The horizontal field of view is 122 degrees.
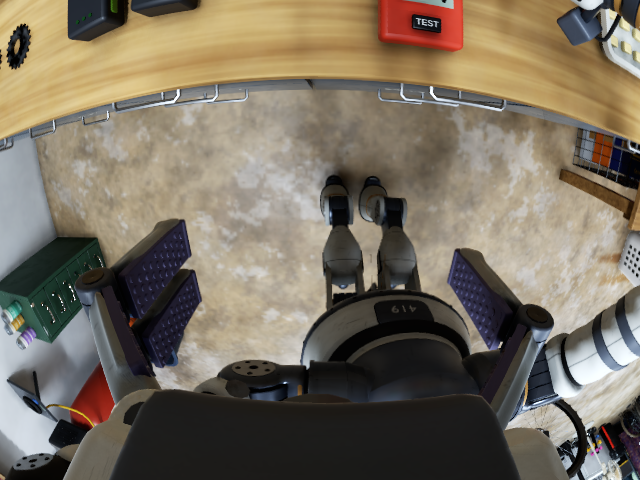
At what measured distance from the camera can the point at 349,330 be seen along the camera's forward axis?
1.471 feet

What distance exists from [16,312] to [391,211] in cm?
167.1

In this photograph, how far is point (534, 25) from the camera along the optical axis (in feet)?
0.857

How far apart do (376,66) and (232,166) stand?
3.470ft

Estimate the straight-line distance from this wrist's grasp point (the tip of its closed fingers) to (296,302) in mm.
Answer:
1481

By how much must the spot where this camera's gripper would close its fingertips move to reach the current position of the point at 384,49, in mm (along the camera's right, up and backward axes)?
(75, 235, -166)

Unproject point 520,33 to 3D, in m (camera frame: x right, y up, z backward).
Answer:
(0.269, 0.277, -0.270)

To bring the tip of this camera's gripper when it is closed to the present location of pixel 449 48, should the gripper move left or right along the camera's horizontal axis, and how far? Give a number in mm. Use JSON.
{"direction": "right", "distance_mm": 148}

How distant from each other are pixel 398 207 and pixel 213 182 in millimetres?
844

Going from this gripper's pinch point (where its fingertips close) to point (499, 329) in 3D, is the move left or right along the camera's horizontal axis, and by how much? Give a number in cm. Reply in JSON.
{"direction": "right", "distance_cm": 6.1}

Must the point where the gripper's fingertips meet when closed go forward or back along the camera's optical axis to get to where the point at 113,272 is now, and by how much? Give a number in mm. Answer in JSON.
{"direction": "back", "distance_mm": 49}

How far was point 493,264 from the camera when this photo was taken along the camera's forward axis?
1461 millimetres

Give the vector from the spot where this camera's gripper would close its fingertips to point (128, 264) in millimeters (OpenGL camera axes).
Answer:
(-67, 3, 44)

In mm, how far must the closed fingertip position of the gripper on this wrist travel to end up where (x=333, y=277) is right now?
653

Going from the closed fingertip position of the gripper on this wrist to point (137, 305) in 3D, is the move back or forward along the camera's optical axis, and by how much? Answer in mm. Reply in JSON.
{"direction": "back", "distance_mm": 46}

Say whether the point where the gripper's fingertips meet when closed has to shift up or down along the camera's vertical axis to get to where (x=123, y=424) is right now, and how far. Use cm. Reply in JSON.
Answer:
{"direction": "down", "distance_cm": 2.0}

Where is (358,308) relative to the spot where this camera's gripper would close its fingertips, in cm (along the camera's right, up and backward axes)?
(6.3, -10.3, -35.3)

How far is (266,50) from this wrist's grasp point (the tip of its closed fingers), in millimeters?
296

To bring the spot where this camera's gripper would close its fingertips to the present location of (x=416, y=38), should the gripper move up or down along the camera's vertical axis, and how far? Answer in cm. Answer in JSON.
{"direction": "up", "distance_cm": 23.3}

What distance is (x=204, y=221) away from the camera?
1.373 meters
